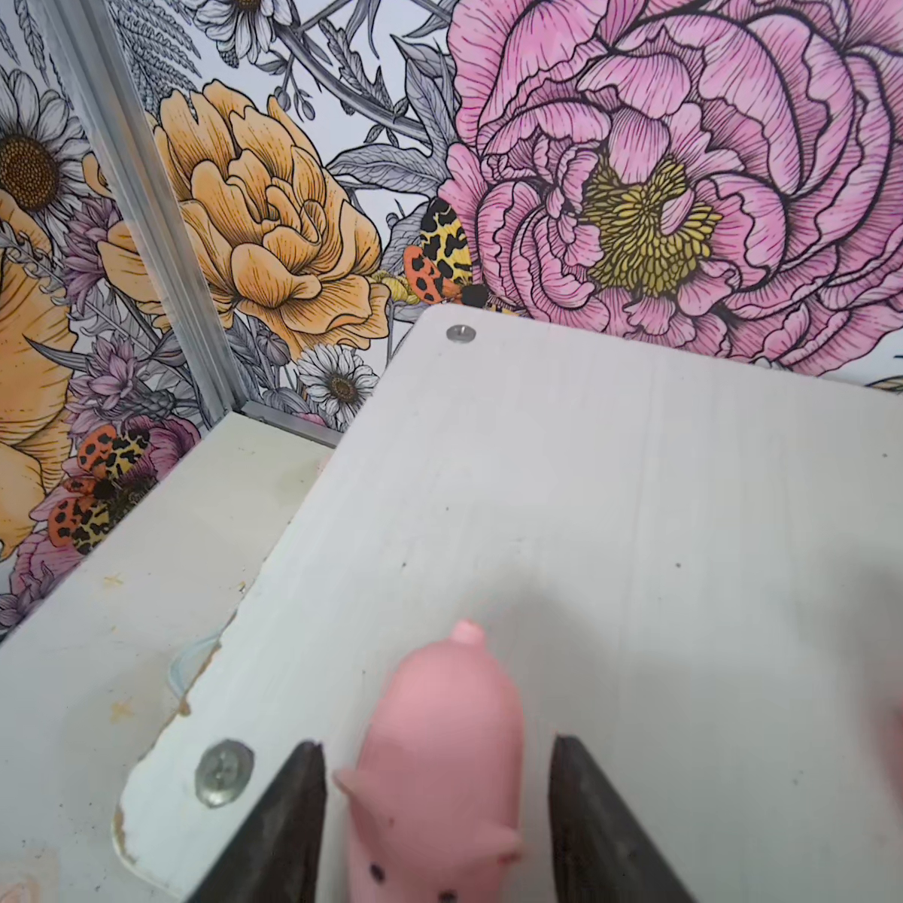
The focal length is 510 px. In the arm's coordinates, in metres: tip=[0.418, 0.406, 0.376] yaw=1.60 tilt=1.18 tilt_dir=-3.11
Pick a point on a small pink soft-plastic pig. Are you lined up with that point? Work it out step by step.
Small pink soft-plastic pig: pixel (433, 782)
Where the gripper would land, going straight down: (431, 767)
Offset right in the picture ~ 0.001 m
Offset up in the picture ~ -0.005 m
Picture right, in the arm's axes = (cos(yaw), sin(yaw)) = (cos(1.60), sin(1.60)) = (-0.029, 1.000)
Picture up, in the arm's axes = (-sin(yaw), cos(yaw)) = (-1.000, -0.029)
Move = offset right * picture right + offset up * picture up = 0.001 * (-0.029, 1.000) + (-0.005) * (-1.000, -0.029) = (0.005, 0.001) m
New position = tip + move = (0.418, 0.406) + (0.005, 0.001) = (0.423, 0.407) m
Distance to move = sqrt(0.005**2 + 0.001**2) = 0.005 m
Lined up (within 0.02 m)? 0.005 < 0.02, so yes
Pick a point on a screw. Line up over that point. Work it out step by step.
Screw: pixel (227, 763)
Where the gripper would land, going straight down: (431, 767)
Offset right in the picture ~ -0.044 m
Offset up in the picture ~ 0.004 m
Picture right, in the arm's axes = (cos(yaw), sin(yaw)) = (cos(1.60), sin(1.60)) = (-0.029, 1.000)
Picture up, in the arm's axes = (-sin(yaw), cos(yaw)) = (-1.000, -0.029)
Move = offset right * picture right + offset up * picture up = -0.044 * (-0.029, 1.000) + 0.004 * (-1.000, -0.029) = (-0.003, -0.044) m
New position = tip + move = (0.418, 0.406) + (-0.003, -0.044) = (0.415, 0.362) m
Distance to move = sqrt((-0.003)**2 + (-0.044)**2) = 0.044 m
Lined up to begin with (within 0.02 m)? 0.044 >= 0.02, so no
